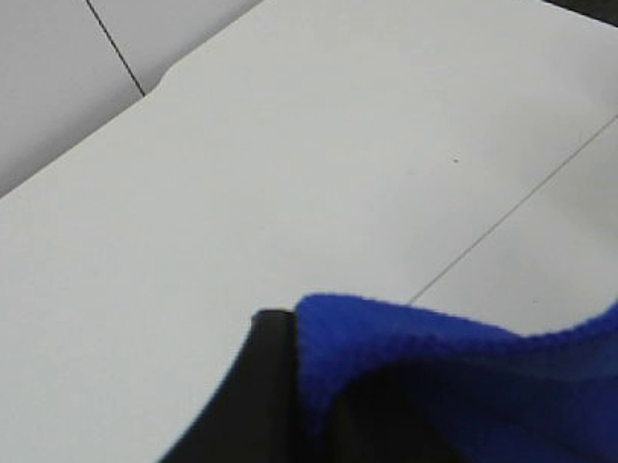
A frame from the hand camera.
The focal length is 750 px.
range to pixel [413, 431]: 8 cm
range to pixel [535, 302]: 72 cm
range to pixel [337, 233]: 85 cm
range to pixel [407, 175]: 87 cm
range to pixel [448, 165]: 86 cm
